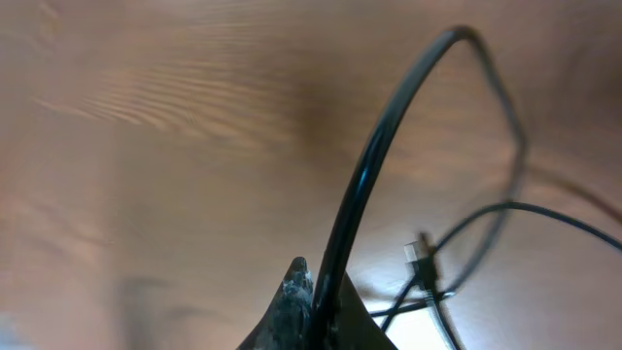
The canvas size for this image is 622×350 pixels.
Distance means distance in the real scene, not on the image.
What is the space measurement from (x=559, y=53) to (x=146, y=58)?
48.0 centimetres

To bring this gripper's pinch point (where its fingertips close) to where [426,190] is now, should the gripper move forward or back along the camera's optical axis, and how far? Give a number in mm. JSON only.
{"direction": "forward", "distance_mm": 143}

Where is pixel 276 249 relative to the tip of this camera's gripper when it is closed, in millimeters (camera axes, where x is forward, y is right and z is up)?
(207, -30, -38)

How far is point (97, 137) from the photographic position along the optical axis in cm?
50.5

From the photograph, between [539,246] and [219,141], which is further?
[219,141]

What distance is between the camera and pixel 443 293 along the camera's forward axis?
0.225 meters

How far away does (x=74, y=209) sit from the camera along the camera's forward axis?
1.706ft

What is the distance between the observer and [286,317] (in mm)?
60

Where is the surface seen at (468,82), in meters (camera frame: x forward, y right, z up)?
(0.230, 0.118, 0.067)

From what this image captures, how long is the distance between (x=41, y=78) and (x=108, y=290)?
503 millimetres

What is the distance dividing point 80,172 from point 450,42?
0.574 m

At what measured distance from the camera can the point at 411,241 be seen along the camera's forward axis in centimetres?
24.0

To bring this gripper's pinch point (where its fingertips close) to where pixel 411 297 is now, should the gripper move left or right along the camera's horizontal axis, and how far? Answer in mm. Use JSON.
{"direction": "right", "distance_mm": 78}

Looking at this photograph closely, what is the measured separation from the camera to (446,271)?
22.5 centimetres

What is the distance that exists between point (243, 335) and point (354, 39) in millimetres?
303

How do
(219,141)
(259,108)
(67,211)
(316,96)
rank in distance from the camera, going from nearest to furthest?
(316,96)
(259,108)
(219,141)
(67,211)

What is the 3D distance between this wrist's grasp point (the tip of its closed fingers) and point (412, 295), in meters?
0.170

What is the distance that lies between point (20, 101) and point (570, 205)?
3.024 ft

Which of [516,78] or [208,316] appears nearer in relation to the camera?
[516,78]

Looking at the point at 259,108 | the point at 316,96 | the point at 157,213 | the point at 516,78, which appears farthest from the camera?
the point at 157,213

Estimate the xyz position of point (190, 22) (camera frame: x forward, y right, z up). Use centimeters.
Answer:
(41.0, -15.5, 19.8)

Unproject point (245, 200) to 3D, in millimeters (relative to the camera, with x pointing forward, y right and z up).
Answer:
(329, -65, -28)

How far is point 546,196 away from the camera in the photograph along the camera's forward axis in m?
0.199

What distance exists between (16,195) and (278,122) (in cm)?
68.5

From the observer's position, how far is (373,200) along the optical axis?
0.846 ft

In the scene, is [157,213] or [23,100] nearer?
[157,213]

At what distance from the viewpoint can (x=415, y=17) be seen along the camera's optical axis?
10.05 inches
